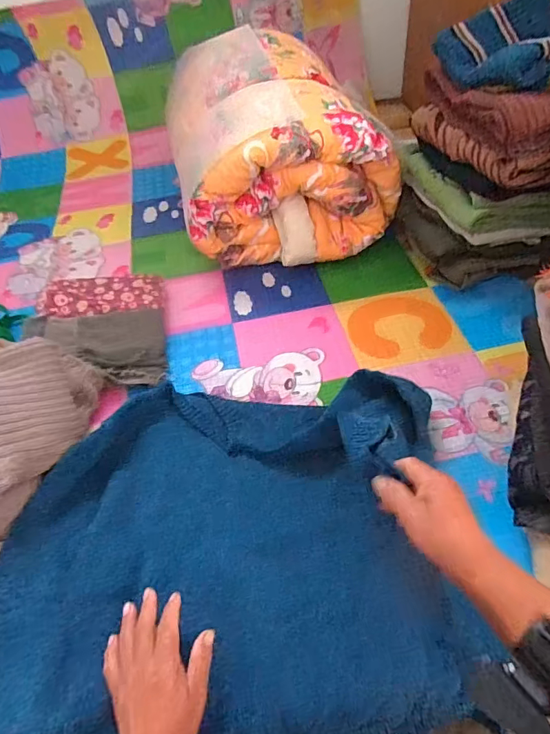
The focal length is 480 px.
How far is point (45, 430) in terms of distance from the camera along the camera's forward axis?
0.677 meters

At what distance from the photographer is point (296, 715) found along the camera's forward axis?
1.630 ft

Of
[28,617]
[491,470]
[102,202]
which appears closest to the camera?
[28,617]

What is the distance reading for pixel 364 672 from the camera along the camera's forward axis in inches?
20.32

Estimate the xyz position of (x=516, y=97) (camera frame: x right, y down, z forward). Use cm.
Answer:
(34.0, -37.9, 67.0)

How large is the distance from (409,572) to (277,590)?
158mm

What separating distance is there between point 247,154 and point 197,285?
0.296 metres

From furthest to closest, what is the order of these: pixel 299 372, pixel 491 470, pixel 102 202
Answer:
1. pixel 102 202
2. pixel 299 372
3. pixel 491 470

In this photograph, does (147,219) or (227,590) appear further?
(147,219)

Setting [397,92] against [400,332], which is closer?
[400,332]

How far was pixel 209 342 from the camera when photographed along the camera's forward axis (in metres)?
0.894

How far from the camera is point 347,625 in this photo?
541 mm

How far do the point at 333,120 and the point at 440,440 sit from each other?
2.036 ft

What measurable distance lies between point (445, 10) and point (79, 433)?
153.7 cm

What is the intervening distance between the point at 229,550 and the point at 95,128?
151.3 centimetres

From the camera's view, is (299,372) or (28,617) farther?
(299,372)

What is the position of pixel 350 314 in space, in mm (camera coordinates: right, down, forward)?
(146, -102, 918)

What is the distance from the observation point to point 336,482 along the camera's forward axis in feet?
2.111

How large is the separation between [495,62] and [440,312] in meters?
0.403

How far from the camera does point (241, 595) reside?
1.858ft

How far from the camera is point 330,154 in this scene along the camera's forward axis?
89.7cm

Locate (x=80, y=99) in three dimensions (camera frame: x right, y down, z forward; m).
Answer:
(-0.638, -0.876, 1.560)

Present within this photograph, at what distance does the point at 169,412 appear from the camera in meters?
0.753
